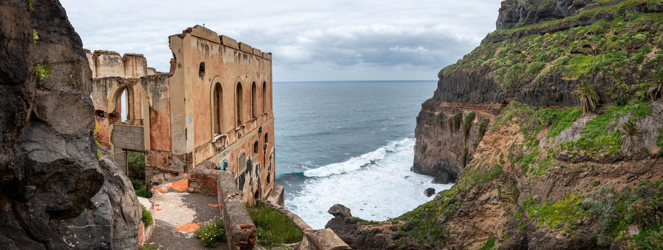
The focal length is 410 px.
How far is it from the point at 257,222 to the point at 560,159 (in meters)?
12.4

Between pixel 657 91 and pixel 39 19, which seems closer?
pixel 39 19

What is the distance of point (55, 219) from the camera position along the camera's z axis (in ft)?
17.0

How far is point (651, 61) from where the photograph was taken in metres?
17.6

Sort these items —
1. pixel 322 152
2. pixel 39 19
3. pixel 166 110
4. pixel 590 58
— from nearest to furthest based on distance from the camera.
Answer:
pixel 39 19 → pixel 166 110 → pixel 590 58 → pixel 322 152

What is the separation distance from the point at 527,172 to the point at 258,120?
43.0ft

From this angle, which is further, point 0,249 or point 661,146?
point 661,146

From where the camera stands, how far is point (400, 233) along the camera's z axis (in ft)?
61.4

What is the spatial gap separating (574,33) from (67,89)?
28.9 metres

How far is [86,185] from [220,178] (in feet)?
18.1

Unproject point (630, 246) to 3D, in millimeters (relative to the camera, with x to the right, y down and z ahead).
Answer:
(8882, 3616, 12164)

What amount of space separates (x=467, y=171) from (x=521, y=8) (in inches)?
923

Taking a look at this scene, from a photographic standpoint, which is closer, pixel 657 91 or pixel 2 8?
pixel 2 8

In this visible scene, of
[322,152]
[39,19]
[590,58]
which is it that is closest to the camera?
[39,19]

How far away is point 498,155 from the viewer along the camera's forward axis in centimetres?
2111

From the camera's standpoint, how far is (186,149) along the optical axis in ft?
44.4

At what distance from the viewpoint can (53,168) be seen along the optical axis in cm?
481

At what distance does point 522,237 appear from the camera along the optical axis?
15.5 m

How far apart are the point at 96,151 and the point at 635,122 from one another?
57.6 feet

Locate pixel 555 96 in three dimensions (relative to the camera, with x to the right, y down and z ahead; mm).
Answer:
(11362, -1461, 20734)

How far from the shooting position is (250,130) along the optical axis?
1997 cm

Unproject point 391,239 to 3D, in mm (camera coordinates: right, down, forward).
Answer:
(2746, 5192, 18578)

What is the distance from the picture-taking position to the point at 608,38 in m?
21.8
